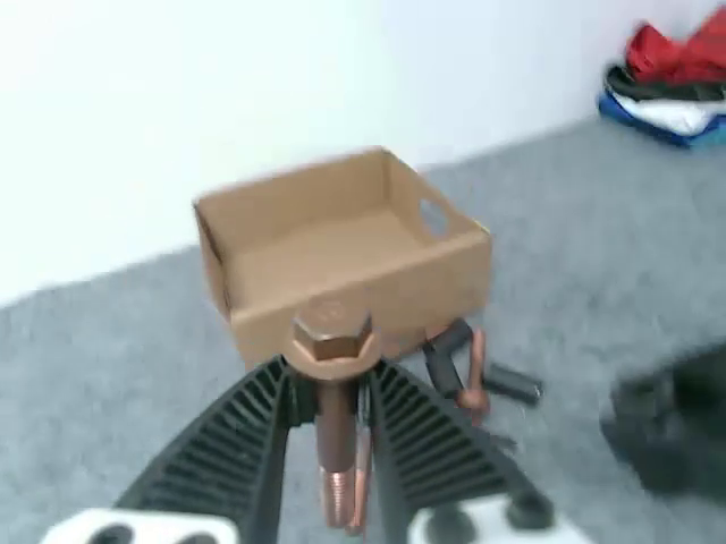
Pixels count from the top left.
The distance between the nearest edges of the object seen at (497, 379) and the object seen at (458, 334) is 28 mm.
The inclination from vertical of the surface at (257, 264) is 89°.
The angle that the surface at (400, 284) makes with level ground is 90°.
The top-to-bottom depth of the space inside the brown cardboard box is 67 mm.
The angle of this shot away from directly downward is 54°.
